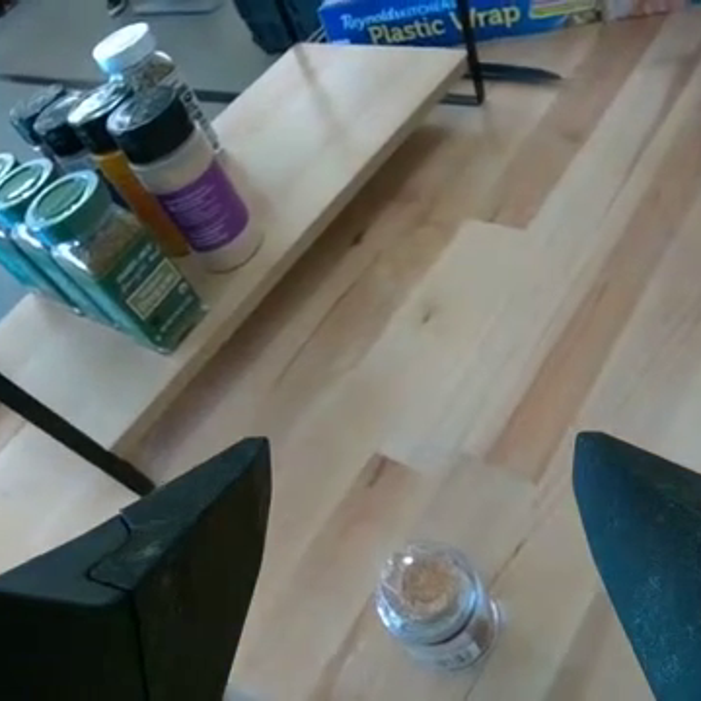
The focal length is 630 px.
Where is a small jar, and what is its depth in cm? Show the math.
Location: (108, 254)
Endpoints: (49, 187), (181, 337)
Apparent span = √((181 − 49)² + (337 − 187)²) = 200 px
True span ≈ 11.0 cm
Depth = focal length × true span ÷ apparent span = 630 × 11.0 ÷ 200 = 34.6 cm
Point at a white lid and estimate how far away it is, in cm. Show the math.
Location: (129, 45)
Endpoints: (97, 64), (149, 33)
Apparent span = √((149 − 97)² + (64 − 33)²) = 61 px
True span ≈ 4.3 cm
Depth = focal length × true span ÷ apparent span = 630 × 4.3 ÷ 61 = 44.4 cm
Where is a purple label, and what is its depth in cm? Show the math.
Location: (207, 211)
Endpoints: (191, 184), (227, 242)
Apparent span = √((227 − 191)² + (242 − 184)²) = 68 px
True span ≈ 4.3 cm
Depth = focal length × true span ÷ apparent span = 630 × 4.3 ÷ 68 = 39.8 cm
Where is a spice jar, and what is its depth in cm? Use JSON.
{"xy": [437, 606], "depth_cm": 23.1}
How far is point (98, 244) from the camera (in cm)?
33.0
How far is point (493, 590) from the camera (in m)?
0.28
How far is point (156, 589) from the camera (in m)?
0.06
